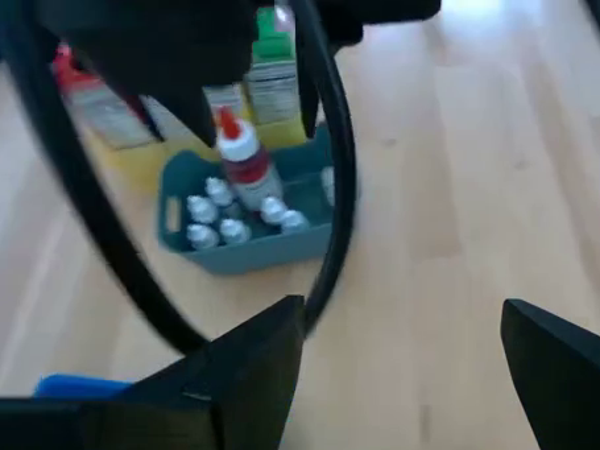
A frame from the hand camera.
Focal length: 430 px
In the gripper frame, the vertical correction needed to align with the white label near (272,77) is 6.3 centimeters up.
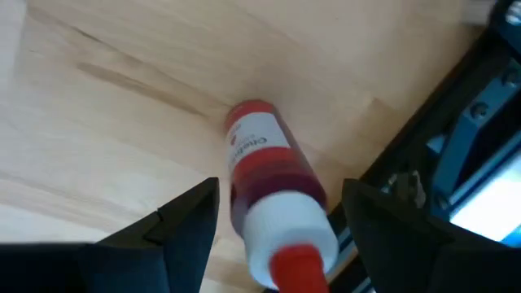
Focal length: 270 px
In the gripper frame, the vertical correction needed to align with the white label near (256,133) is 2.0 centimeters up.
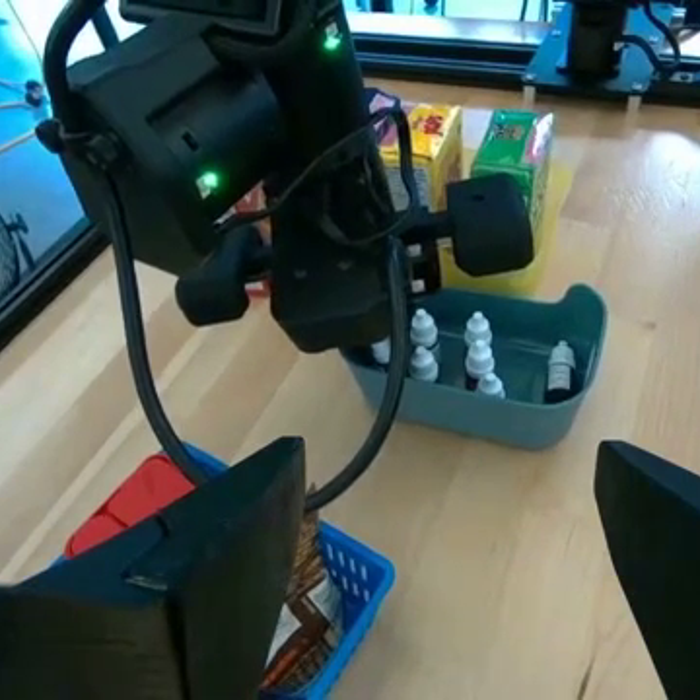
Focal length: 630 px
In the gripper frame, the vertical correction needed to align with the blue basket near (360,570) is 14.7 centimeters down.
